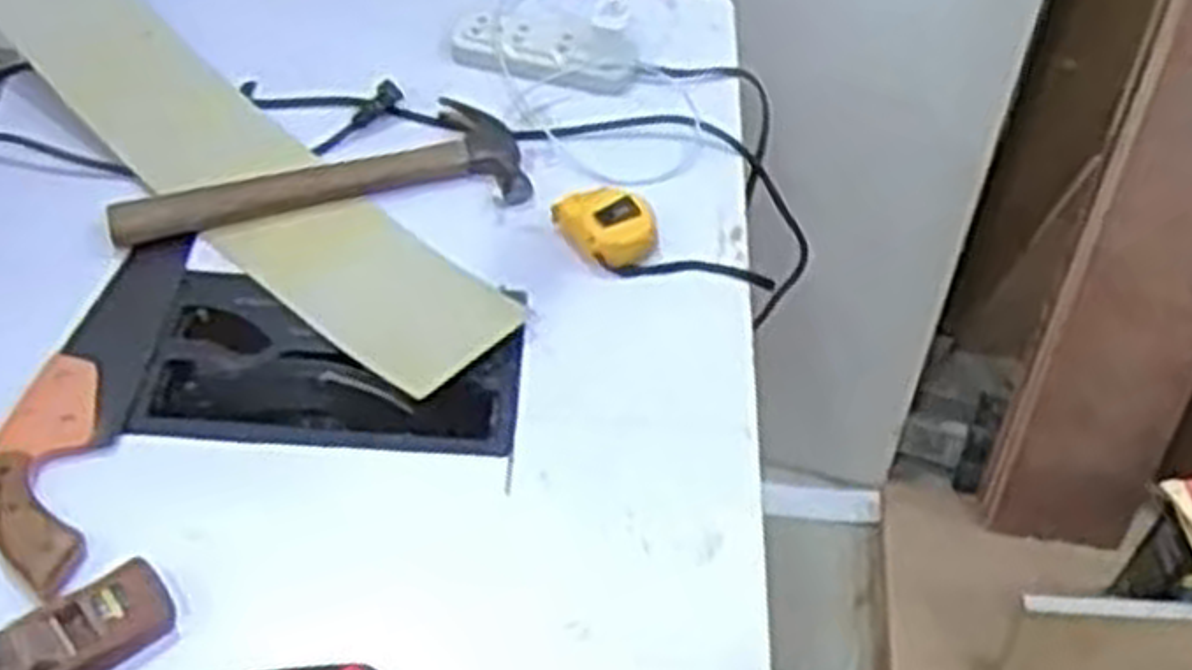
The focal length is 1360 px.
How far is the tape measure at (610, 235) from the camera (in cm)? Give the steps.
Edge pixels: (554, 228), (657, 228)
Actual size ≈ 7.7 cm
Size in the image = 657 − 554 = 103 px
Depth = focal length × actual size ÷ size in the image = 1360 × 7.7 ÷ 103 = 101.7 cm
